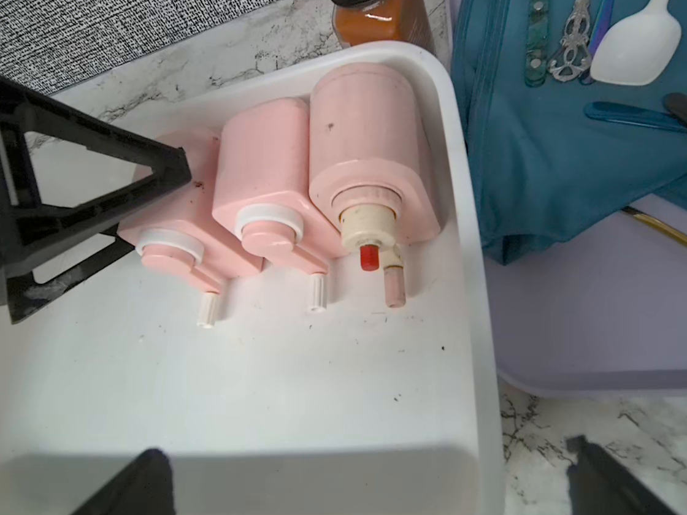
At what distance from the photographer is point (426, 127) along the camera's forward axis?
0.21 m

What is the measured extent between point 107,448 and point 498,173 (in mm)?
297

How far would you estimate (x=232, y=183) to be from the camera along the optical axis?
0.22 metres

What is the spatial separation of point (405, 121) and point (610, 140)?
121 mm

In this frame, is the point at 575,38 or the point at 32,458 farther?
the point at 32,458

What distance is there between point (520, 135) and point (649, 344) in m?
0.11

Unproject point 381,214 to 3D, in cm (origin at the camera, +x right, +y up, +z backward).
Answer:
(1.8, 1.9, -18.7)

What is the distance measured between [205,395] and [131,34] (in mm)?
438

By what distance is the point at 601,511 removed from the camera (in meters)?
0.08

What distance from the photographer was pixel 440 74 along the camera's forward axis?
200 mm

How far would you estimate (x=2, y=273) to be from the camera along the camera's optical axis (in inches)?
5.88

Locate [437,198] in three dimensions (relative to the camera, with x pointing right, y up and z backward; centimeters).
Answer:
(5.0, 3.0, -21.7)

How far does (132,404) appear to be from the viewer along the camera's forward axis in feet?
0.96

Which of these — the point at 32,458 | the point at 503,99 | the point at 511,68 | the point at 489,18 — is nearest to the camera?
the point at 503,99

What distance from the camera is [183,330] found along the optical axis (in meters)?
0.30

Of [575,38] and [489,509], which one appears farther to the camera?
[575,38]

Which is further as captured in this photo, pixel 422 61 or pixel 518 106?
pixel 518 106

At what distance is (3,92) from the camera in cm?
16.9

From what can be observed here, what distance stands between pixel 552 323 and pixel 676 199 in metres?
0.09

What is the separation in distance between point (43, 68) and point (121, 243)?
46.0 centimetres

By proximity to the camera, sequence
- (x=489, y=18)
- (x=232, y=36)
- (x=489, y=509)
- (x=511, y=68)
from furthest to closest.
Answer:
(x=232, y=36), (x=489, y=18), (x=511, y=68), (x=489, y=509)

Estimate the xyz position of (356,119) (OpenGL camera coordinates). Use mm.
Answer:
(6, 59, -186)

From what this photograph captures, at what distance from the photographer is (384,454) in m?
0.21
